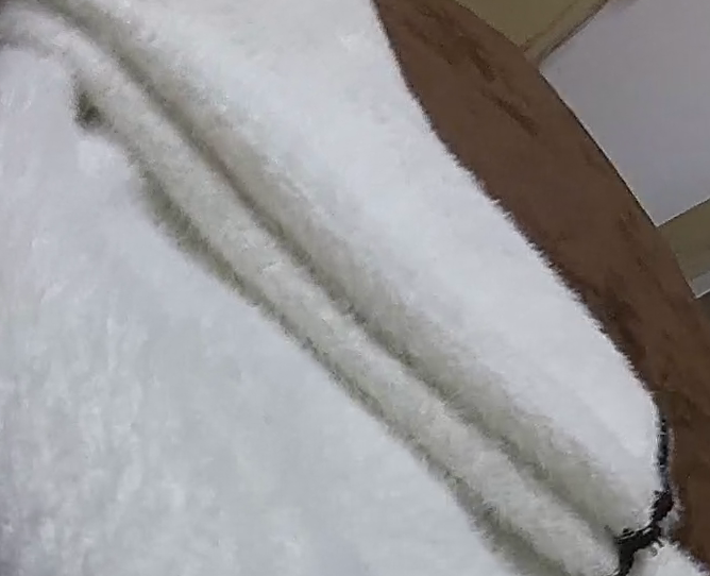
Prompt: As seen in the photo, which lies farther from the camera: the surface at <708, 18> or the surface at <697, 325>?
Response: the surface at <708, 18>

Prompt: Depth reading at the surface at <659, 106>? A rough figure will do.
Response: 2272 millimeters

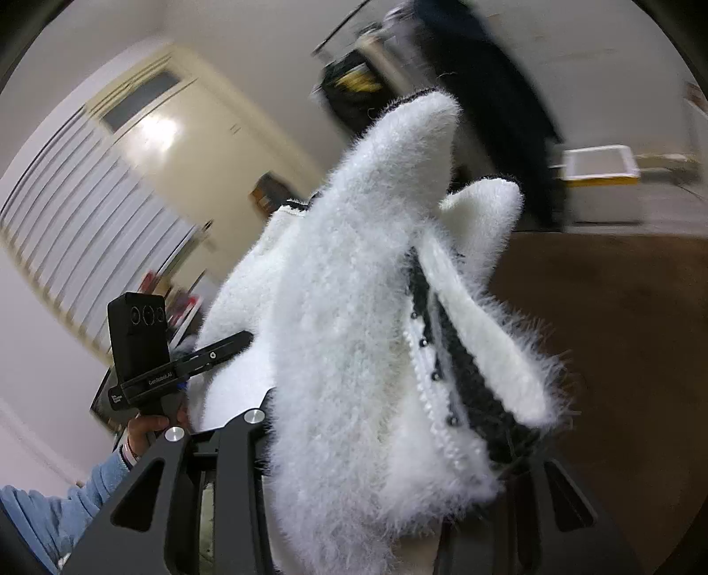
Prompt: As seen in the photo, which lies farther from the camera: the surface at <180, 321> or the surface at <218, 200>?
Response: the surface at <218, 200>

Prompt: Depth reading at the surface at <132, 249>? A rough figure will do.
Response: 1137 millimeters

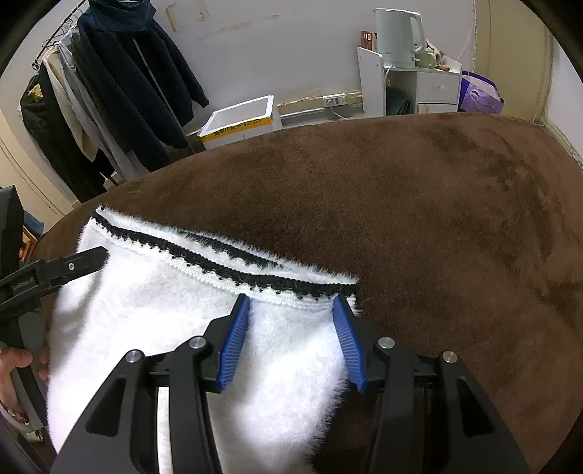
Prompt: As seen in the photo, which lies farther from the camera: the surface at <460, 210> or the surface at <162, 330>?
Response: the surface at <460, 210>

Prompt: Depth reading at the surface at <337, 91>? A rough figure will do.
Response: 910 millimeters

